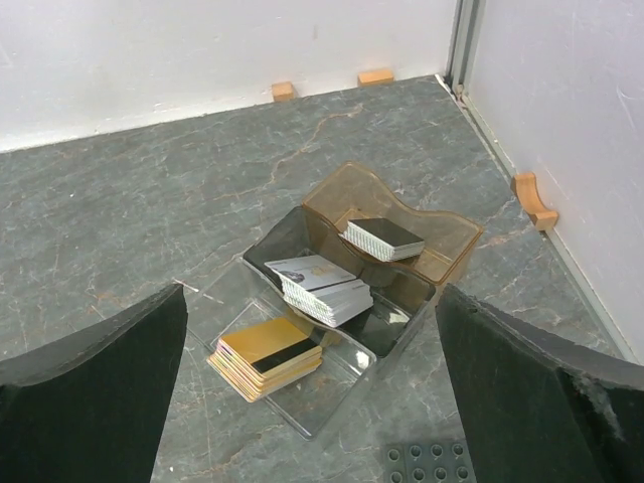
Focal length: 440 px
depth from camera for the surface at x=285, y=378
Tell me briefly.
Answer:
Maybe 0.353 metres.
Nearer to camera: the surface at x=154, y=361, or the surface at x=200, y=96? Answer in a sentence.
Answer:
The surface at x=154, y=361 is nearer.
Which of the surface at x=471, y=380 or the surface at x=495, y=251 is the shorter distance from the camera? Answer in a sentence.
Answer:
The surface at x=471, y=380 is closer.
